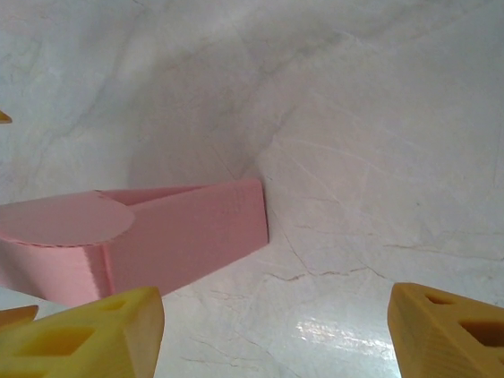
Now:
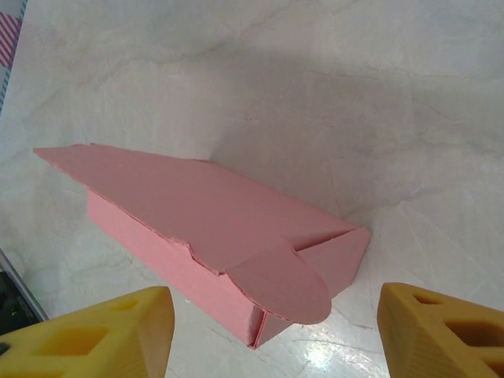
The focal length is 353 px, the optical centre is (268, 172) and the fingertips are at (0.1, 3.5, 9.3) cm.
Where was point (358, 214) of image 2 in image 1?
[247, 170]
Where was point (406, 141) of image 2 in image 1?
[254, 80]
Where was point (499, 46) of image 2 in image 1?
out of view
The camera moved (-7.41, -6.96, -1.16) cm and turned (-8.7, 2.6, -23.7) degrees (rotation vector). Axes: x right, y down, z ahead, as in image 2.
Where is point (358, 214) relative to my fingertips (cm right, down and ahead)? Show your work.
Match in image 1: (247, 170)
Lens distortion: small
Without the rotation = (247, 170) rotated by (8.7, -2.6, 23.7) degrees = (245, 106)
Disparity in x = 245 - 358 = -113 px
Pixels from centre = 245 - 268 = -23 px
Depth = (focal length * move right - pixels from centre * move ahead) / disparity = (353 * (-7.41) - (-23) * (-1.16)) / (-113) = (-2615.73 - 26.68) / (-113) = -2642.41 / (-113) = 23.4 cm
Right of the camera = (x - centre x) * depth / focal length = (358 - 268) * 23.4 / 353 = 6.0 cm
Down from the camera = (y - centre y) * depth / focal length = (214 - 172) * 23.4 / 353 = 2.8 cm
Offset = (right, down, depth) - fingertips = (6.0, 2.8, 23.4) - (0.1, 3.5, 9.3) = (5.9, -0.7, 14.1) cm
Between the fingers? no
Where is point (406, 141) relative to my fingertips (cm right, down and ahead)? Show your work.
Match in image 1: (254, 80)
Lens distortion: small
Without the rotation = (254, 80) rotated by (8.7, -2.6, 23.7) degrees = (289, 20)
Disparity in y = 20 - 141 = -121 px
Pixels from centre = 20 - 172 = -152 px
Depth = (focal length * move down - pixels from centre * move ahead) / disparity = (353 * (-6.96) - (-152) * (-1.16)) / (-121) = (-2456.88 - 176.32) / (-121) = -2633.2 / (-121) = 21.8 cm
Right of the camera = (x - centre x) * depth / focal length = (406 - 268) * 21.8 / 353 = 8.5 cm
Down from the camera = (y - centre y) * depth / focal length = (141 - 172) * 21.8 / 353 = -1.9 cm
Offset = (right, down, depth) - fingertips = (8.5, -1.9, 21.8) - (0.1, 3.5, 9.3) = (8.4, -5.4, 12.5) cm
Between the fingers? no
